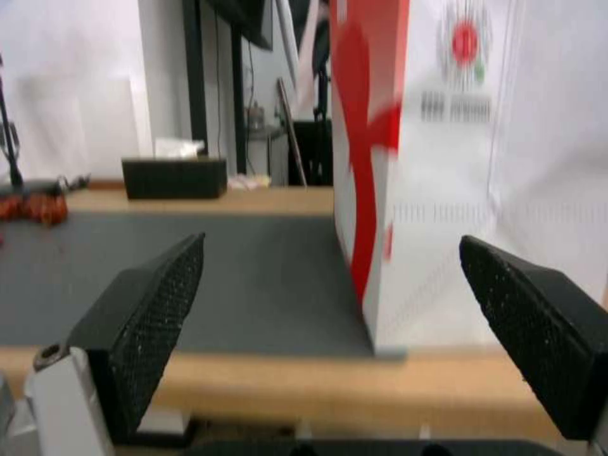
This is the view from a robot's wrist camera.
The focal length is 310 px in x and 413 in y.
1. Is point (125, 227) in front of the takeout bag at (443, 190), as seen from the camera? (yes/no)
No.
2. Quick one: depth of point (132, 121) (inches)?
33.6 inches or so.
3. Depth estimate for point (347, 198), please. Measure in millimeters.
333 millimeters, roughly.
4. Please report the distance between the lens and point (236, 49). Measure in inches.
Around 56.2 inches.
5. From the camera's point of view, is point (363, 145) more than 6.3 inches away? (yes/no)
Yes.
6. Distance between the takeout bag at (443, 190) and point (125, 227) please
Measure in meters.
Somewhere around 0.564 meters.
